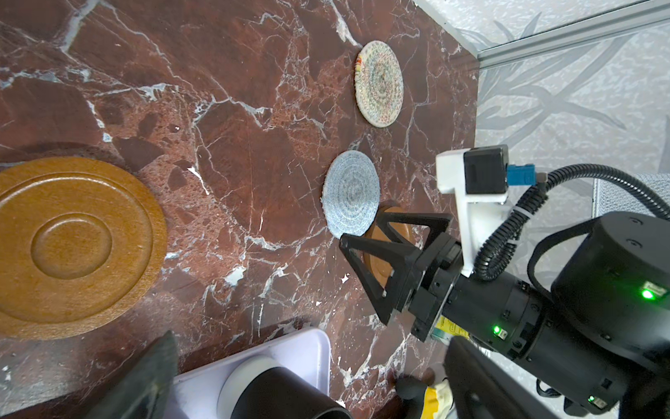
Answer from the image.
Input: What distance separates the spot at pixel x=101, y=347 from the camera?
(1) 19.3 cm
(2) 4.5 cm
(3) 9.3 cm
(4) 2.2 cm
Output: (1)
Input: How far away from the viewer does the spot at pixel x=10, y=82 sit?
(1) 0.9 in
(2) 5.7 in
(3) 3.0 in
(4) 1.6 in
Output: (2)
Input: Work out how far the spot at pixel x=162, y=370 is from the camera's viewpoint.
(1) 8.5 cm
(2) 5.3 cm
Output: (1)
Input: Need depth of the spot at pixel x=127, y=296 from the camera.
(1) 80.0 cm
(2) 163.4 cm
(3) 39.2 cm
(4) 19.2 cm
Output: (4)
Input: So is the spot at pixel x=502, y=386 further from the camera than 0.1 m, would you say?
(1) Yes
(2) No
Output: (2)
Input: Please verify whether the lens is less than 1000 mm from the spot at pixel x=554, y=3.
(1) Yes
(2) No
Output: (1)
